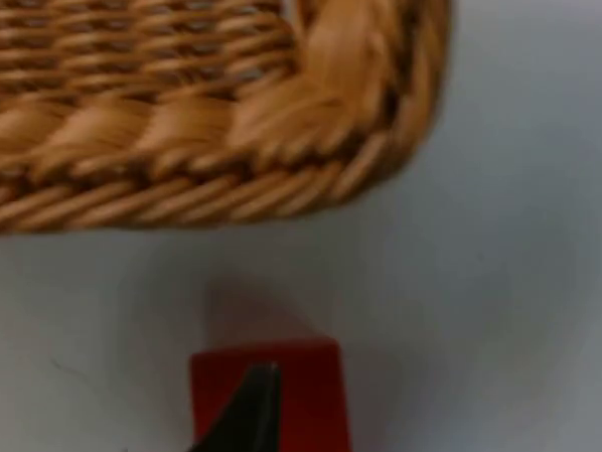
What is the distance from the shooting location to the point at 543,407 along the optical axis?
23.8 centimetres

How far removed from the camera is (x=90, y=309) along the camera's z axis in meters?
0.248

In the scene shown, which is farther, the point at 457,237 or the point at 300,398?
the point at 457,237

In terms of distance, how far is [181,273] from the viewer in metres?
0.250

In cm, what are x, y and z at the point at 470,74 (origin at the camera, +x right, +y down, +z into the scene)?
(7.2, -6.4, 26.4)

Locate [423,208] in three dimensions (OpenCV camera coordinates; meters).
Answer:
(0.050, -0.007, 0.253)

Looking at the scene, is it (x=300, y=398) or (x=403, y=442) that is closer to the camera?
(x=300, y=398)

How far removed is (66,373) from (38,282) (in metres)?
0.039

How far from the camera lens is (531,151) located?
25.7 centimetres

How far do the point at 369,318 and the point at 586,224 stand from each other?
9.6 cm

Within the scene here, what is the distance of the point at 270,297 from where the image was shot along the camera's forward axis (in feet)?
0.813

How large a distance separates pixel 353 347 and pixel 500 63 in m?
0.135

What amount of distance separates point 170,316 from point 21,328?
0.194 ft

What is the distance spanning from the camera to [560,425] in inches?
9.33

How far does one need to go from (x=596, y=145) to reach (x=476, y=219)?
0.195ft

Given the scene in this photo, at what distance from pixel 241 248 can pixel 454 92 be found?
11.2 cm

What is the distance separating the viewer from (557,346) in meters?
0.243

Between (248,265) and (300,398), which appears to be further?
(248,265)

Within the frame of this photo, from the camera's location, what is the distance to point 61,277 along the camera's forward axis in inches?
9.84

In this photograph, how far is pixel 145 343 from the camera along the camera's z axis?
0.245m

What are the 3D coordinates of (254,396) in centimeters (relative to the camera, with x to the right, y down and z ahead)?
(-0.8, 2.8, 9.9)
